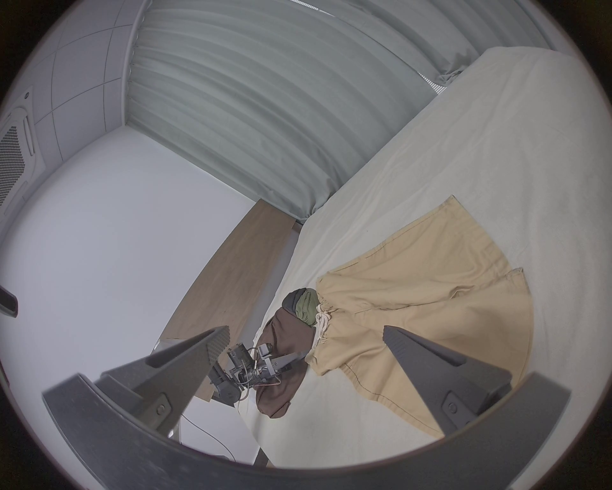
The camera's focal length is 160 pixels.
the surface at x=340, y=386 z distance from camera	11.0 inches
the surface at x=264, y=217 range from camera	54.5 inches
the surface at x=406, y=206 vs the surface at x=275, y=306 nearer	the surface at x=406, y=206
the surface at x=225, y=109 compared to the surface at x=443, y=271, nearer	the surface at x=443, y=271
